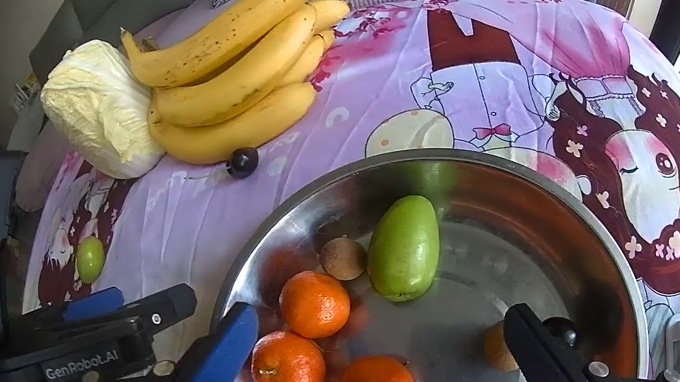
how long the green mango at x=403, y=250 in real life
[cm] Probably 5.3 centimetres.
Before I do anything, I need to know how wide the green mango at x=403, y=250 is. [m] Something like 0.035 metres.
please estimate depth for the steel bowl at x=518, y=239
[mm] Roughly 155 millimetres from the viewpoint.
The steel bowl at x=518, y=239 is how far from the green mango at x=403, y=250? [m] 0.068 metres
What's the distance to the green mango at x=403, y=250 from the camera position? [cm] The depth is 14.1 centimetres.
